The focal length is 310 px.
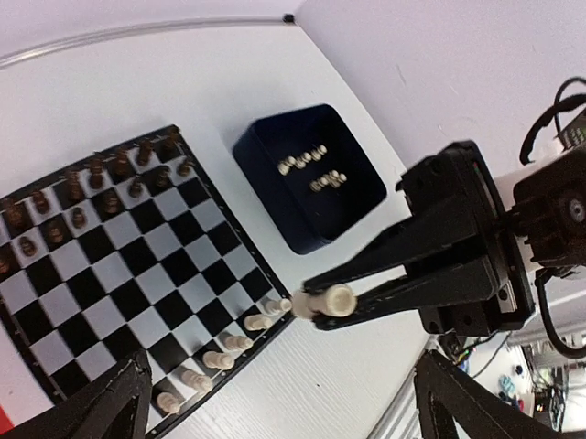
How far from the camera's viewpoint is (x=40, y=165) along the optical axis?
0.270 metres

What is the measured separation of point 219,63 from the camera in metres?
0.472

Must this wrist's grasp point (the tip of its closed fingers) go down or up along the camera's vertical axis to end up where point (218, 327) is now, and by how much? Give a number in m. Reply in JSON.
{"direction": "down", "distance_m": 0.065}

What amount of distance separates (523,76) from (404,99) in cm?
27.1

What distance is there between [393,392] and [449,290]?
397 millimetres

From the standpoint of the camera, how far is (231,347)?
293 millimetres

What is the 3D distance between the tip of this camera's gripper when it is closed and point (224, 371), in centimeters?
23.2

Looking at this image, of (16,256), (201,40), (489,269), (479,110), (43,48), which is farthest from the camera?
(479,110)

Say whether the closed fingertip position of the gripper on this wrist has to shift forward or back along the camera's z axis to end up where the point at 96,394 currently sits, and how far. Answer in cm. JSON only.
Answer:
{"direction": "back", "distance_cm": 3.1}

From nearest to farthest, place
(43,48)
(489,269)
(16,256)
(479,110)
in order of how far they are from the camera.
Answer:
(489,269), (16,256), (43,48), (479,110)

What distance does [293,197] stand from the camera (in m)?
0.371

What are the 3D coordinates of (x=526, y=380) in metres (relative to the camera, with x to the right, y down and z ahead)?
(0.740, 0.509, 0.659)

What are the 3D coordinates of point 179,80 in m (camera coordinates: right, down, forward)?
(-0.156, -0.199, 0.415)

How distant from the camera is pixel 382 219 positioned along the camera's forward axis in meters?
0.542

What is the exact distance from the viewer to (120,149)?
0.919 feet

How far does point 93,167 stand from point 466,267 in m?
0.297

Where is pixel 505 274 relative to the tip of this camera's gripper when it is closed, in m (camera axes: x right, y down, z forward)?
(0.102, -0.025, 0.024)

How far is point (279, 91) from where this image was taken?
0.525m

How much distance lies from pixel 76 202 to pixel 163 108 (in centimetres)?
18.1

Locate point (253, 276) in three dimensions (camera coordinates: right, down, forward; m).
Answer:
(-0.036, 0.071, 0.348)

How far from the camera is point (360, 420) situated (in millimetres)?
362

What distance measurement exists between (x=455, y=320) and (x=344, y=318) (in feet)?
0.269

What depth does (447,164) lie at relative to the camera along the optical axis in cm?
13.3

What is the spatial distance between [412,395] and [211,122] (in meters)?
0.522

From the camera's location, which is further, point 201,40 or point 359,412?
point 201,40

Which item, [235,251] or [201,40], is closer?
[235,251]

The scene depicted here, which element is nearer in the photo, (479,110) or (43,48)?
(43,48)
